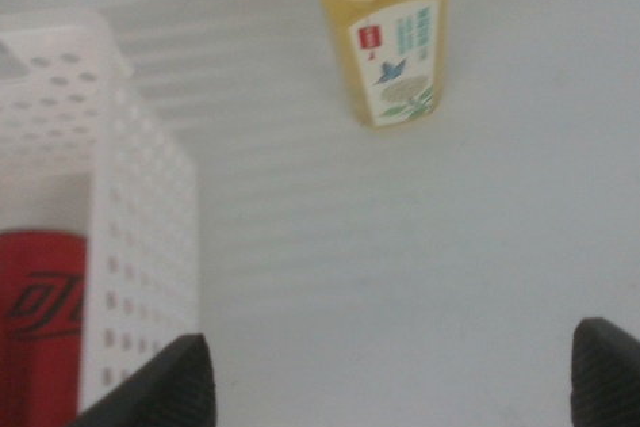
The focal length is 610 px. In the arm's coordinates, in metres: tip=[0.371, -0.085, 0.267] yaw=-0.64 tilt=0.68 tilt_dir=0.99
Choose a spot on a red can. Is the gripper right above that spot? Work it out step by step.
Red can: pixel (27, 336)
Where the gripper would land: (413, 400)
Gap right in the picture ≈ -0.182 m
Gap up in the picture ≈ 0.033 m
Picture right, in the arm's axes = (cos(yaw), sin(yaw)) = (cos(-0.64), sin(-0.64)) = (0.802, -0.597)
Picture up, in the arm's axes = (-sin(yaw), cos(yaw)) = (0.597, 0.802)
Move = gap right × picture right + gap up × picture up = -0.182 × (0.802, -0.597) + 0.033 × (0.597, 0.802) = (-0.126, 0.135) m
Target = tip + move = (0.371, -0.085) + (-0.126, 0.135) = (0.245, 0.050) m
Length of the move = √((-0.126)² + 0.135²) = 0.185 m
Lined up (within 0.02 m)? 0.185 ≥ 0.02, so no
